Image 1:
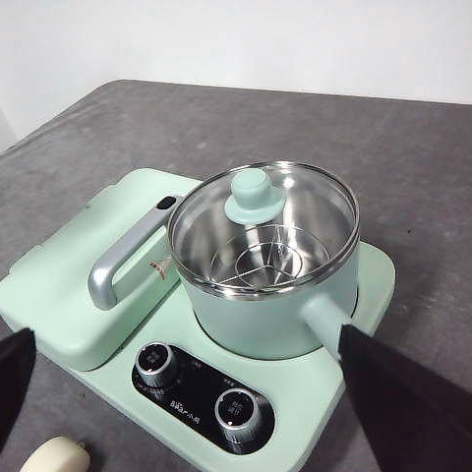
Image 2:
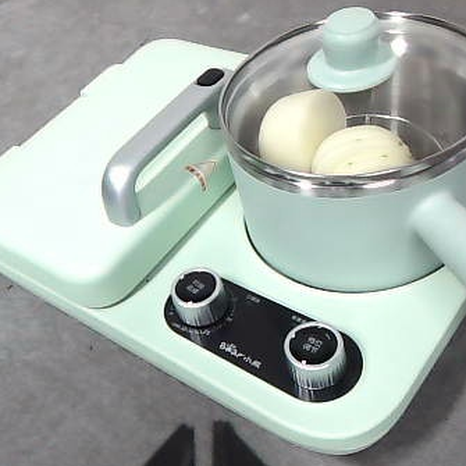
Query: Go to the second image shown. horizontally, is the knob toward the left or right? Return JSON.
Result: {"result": "right"}
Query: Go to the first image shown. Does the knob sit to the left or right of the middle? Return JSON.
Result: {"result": "left"}
